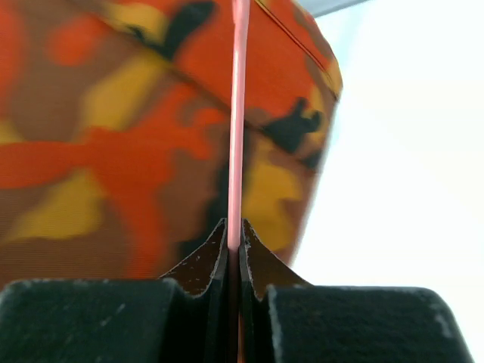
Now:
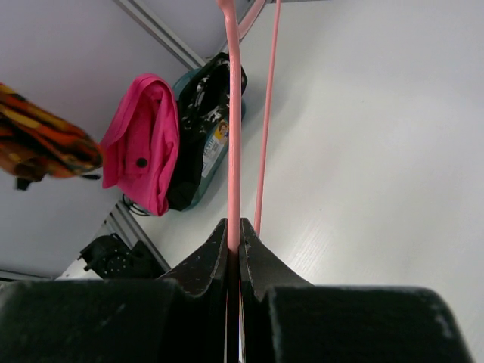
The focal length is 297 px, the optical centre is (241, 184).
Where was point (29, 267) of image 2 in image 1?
hidden
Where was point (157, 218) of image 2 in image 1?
hidden
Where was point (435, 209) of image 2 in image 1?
out of view
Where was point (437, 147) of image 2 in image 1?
out of view
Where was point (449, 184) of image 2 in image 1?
out of view
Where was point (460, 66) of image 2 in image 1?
out of view
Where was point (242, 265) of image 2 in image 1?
on the gripper
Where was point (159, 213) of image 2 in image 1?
hidden
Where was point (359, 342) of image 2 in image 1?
on the gripper
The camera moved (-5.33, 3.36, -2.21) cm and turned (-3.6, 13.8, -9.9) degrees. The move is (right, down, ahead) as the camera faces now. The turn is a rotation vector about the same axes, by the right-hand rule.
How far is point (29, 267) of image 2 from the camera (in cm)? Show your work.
Match in image 1: hidden, so can't triangulate
Depth ≈ 80.4 cm
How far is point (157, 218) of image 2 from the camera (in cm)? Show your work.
Match in image 1: hidden, so can't triangulate
Depth ≈ 73.7 cm
